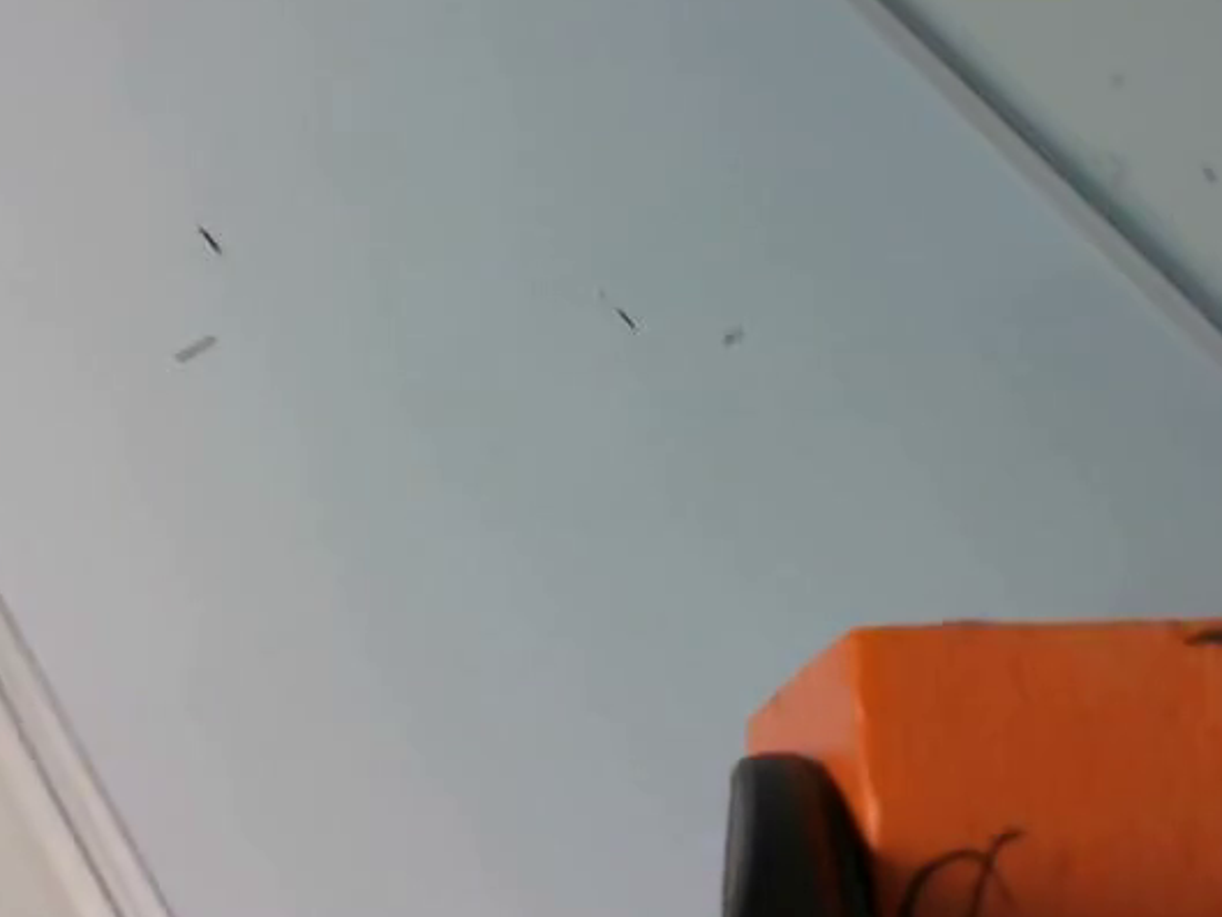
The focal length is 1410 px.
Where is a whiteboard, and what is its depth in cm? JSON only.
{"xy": [414, 590], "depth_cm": 41.8}
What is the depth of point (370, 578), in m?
0.419
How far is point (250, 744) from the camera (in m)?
0.392
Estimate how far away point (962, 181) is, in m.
0.517
